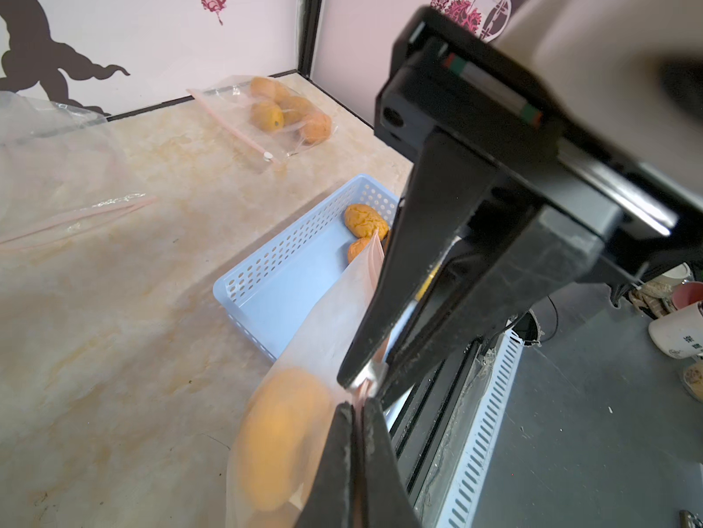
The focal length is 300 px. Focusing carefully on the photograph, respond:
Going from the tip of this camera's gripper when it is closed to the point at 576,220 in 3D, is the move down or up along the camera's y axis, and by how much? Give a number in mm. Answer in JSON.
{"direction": "up", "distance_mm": 58}

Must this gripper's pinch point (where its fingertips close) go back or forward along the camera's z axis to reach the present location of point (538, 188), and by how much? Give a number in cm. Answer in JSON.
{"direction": "back", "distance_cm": 2.0}

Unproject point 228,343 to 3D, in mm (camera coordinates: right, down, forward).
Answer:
(-166, 99, 401)

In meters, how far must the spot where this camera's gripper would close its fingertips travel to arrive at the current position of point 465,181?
0.08

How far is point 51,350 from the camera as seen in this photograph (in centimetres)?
34.4

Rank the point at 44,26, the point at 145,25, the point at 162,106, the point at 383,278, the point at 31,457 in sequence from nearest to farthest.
the point at 383,278 → the point at 31,457 → the point at 44,26 → the point at 145,25 → the point at 162,106

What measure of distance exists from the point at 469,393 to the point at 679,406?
18.09 inches

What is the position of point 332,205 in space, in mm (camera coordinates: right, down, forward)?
(-32, -97, 515)

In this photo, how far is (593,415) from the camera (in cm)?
50.0

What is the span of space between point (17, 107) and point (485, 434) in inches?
34.28

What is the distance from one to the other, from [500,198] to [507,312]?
0.03 metres

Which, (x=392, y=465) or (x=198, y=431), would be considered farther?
(x=198, y=431)

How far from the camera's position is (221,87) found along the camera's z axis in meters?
0.68

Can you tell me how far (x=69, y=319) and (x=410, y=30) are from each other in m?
0.48

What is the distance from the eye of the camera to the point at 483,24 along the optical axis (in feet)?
1.97

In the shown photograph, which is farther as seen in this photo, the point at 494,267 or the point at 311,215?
the point at 311,215

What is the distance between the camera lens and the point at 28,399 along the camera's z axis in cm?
31.7

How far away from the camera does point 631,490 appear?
0.45m

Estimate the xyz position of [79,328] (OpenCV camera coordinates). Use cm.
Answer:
(-33.0, 7.3, 36.2)

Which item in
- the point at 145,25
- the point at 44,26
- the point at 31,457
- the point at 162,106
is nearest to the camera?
the point at 31,457

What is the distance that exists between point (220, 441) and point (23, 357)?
0.767 ft

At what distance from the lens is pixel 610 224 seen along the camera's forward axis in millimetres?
77

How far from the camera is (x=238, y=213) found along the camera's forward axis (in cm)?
52.1

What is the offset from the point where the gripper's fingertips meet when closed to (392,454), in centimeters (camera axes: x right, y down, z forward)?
(1.0, -0.4, -2.3)

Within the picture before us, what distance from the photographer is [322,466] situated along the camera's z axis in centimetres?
7.0

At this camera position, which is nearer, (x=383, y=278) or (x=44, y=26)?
(x=383, y=278)

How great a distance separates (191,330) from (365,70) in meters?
0.75
